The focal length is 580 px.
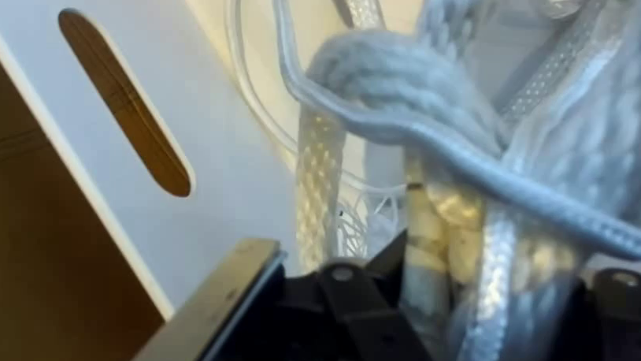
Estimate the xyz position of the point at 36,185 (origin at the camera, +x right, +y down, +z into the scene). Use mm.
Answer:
(-148, 3, 302)

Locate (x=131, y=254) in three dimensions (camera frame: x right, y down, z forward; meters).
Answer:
(-0.069, 0.027, 0.212)

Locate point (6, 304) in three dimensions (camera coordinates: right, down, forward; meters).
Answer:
(-0.139, 0.055, 0.256)

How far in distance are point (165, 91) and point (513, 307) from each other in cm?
22.0

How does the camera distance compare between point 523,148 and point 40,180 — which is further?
point 40,180

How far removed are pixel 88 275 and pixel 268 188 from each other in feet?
0.34

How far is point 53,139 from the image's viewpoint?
21.4 cm

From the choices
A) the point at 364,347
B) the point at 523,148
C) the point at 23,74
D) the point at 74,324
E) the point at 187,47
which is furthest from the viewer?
the point at 187,47

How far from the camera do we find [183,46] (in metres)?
0.33

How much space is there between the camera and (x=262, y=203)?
1.024 ft

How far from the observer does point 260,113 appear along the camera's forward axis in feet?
1.16

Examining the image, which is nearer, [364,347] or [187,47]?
[364,347]

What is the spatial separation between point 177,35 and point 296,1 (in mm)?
70

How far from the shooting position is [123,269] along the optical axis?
30.7 cm

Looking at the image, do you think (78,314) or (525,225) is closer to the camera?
(525,225)

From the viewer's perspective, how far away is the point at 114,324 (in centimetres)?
28.4

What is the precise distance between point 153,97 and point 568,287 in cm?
21.7

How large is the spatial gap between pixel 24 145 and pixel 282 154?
14.3cm

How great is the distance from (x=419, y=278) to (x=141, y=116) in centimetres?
18.3

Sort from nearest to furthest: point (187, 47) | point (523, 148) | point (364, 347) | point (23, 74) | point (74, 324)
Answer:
point (364, 347), point (523, 148), point (23, 74), point (74, 324), point (187, 47)

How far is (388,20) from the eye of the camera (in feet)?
1.06

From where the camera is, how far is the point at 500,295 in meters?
0.12

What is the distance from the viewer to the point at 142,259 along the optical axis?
0.21 m
